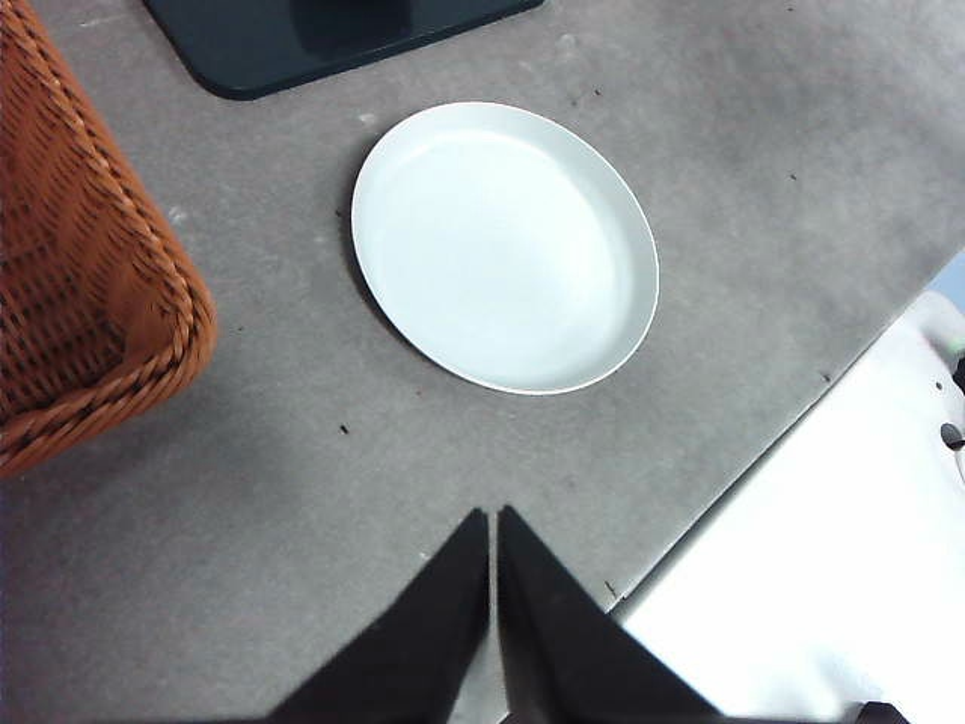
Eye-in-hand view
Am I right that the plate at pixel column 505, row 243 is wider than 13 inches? no
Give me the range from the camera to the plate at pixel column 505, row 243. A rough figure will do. The depth is 41 centimetres.
